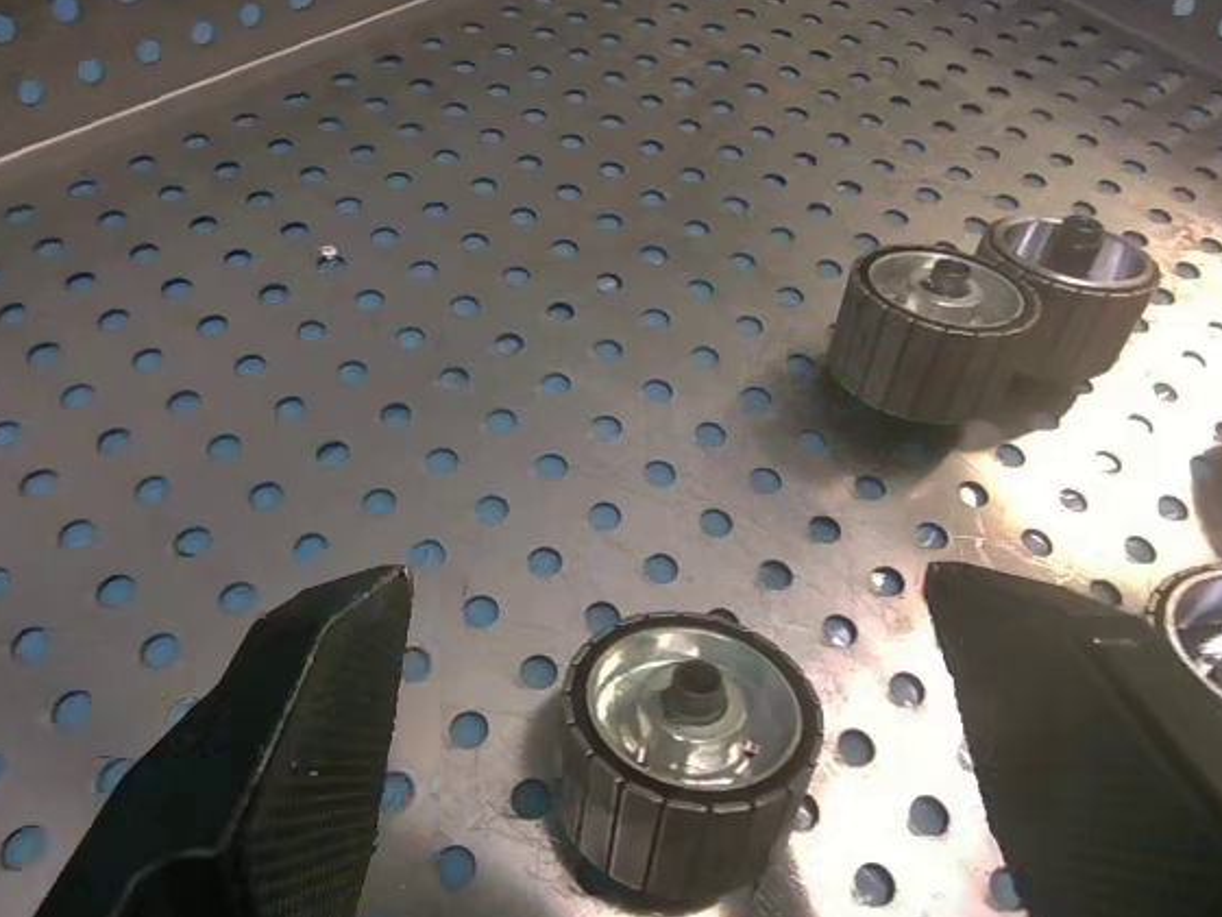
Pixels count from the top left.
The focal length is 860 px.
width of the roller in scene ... 0.033 m.
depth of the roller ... 0.113 m.
